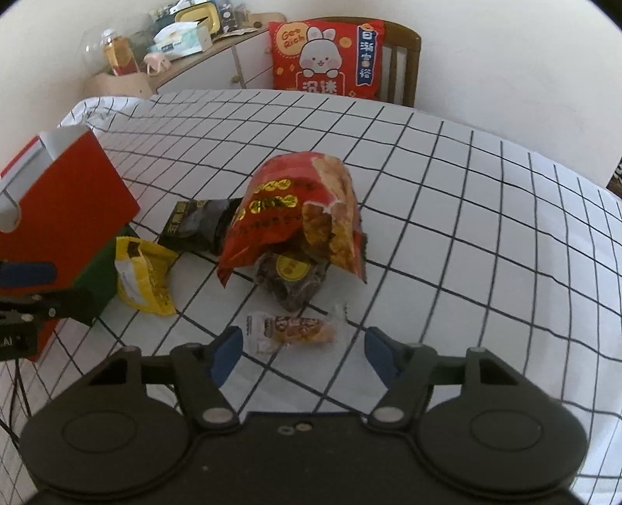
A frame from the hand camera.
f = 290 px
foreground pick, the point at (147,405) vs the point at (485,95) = point at (147,405)
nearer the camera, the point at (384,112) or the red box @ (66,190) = red box @ (66,190)
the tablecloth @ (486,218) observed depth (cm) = 20.4
